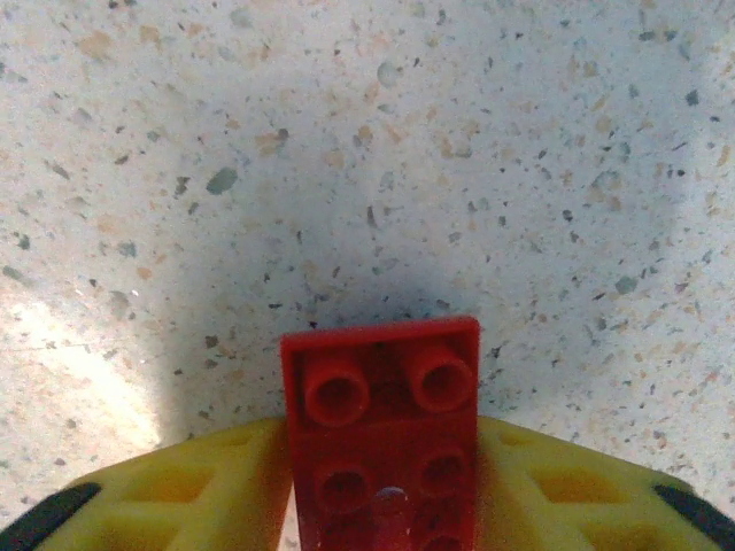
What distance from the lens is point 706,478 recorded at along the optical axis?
11.7cm

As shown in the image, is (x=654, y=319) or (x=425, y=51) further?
(x=654, y=319)

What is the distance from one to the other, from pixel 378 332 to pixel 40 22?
69 millimetres

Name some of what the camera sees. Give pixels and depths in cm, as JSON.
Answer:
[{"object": "red lego", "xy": [385, 392], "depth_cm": 8.0}]

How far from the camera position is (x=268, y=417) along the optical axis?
8.9 centimetres

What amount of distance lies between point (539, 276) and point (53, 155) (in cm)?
9.0

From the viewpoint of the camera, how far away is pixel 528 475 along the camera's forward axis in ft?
0.217

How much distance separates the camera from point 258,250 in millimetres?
80

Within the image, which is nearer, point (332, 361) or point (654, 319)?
point (332, 361)

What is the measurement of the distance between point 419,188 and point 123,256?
0.175 feet

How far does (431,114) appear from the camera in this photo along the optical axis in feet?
0.259

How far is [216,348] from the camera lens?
0.083 metres

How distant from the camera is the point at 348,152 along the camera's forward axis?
0.078 metres

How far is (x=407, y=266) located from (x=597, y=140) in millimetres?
44

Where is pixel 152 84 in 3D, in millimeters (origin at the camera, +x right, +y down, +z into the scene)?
(-34, -30, 70)

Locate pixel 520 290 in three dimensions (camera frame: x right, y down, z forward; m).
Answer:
(0.031, 0.003, 0.092)

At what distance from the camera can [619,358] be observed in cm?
10.1
